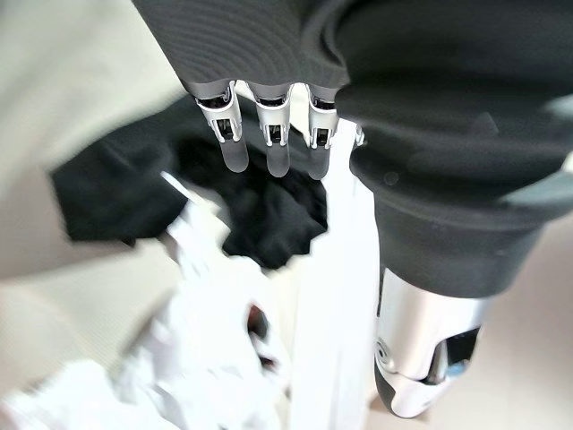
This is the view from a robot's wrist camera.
How far is the spot at pixel (x=193, y=61) from me, looking through this camera? Answer: About 7.9 cm.
closer to camera: the spot at pixel (x=453, y=330) or the spot at pixel (x=124, y=367)? Answer: The spot at pixel (x=453, y=330).
Estimate the real-world distance between the spot at pixel (x=453, y=330) and the spot at pixel (x=168, y=212). Answer: About 30.2 cm.
the depth at the spot at pixel (x=106, y=363)? Answer: About 27.5 cm.
From where the camera is, is the spot at pixel (x=168, y=212) the more distant one compared to the spot at pixel (x=452, y=223)? Answer: Yep.
